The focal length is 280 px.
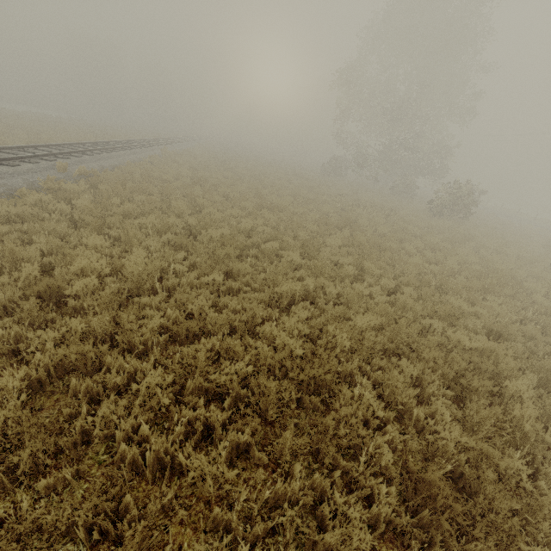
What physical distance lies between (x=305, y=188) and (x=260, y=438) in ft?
64.4

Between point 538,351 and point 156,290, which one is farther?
point 538,351

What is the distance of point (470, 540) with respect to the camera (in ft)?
9.17

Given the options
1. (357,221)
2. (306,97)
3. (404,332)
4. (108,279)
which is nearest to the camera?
(108,279)

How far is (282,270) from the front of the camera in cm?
721

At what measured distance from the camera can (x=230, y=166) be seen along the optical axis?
2386 cm

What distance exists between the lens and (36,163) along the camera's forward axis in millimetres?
11430

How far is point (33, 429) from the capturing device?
276 centimetres

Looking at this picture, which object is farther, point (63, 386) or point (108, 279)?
point (108, 279)

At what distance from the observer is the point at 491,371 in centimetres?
521

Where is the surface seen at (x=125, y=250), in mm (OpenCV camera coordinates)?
(-3960, -669, 7262)

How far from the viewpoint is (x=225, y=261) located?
7168mm

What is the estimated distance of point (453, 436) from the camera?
140 inches

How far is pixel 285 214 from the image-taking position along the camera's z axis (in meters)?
12.9

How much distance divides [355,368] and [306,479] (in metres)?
2.06

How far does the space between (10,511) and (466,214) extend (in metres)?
26.2

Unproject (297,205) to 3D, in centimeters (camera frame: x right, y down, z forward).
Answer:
(125, -399, 1568)

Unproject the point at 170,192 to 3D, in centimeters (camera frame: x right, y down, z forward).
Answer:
(-467, -368, 1221)

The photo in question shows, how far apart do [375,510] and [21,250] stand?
7903mm

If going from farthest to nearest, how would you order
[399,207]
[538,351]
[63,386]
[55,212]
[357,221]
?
[399,207] > [357,221] > [55,212] > [538,351] > [63,386]

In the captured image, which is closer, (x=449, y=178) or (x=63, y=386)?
(x=63, y=386)

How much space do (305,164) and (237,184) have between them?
30.3 metres

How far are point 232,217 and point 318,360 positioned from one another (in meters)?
8.20
